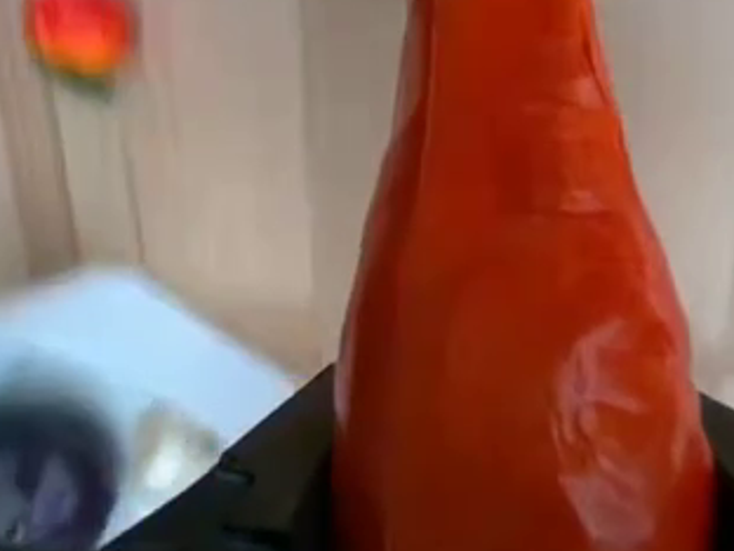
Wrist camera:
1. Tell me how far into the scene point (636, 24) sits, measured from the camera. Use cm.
22.1
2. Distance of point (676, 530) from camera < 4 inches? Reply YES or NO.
YES
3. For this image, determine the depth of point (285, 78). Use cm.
25.3
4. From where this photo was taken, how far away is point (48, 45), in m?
0.240
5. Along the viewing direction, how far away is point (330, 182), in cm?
26.1
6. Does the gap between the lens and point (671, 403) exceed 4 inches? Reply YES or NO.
NO
